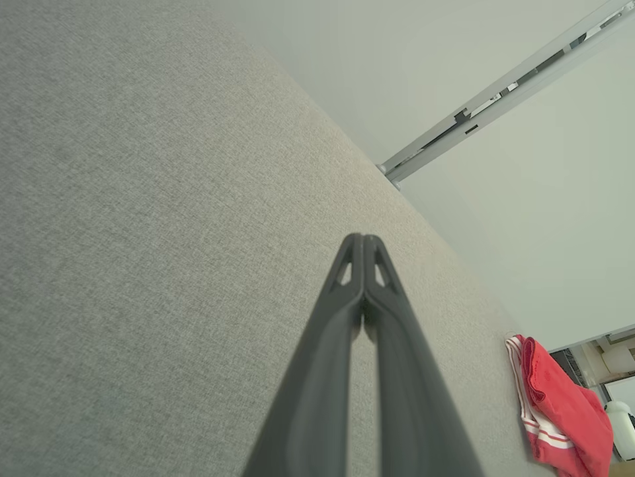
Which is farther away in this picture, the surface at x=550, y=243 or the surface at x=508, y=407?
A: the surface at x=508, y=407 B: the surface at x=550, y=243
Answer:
B: the surface at x=550, y=243
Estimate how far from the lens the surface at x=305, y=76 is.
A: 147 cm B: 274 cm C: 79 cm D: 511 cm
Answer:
C: 79 cm
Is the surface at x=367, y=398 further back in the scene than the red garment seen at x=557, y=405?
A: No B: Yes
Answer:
A: No
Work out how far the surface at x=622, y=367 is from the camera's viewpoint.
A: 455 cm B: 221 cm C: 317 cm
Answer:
C: 317 cm
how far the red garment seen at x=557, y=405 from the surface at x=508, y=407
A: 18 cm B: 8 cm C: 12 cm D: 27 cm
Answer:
B: 8 cm
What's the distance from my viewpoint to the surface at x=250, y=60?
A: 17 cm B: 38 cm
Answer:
B: 38 cm
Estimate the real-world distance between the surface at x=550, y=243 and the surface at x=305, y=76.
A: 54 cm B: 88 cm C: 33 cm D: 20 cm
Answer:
B: 88 cm
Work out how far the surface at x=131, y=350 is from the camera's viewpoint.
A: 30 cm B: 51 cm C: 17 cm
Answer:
C: 17 cm
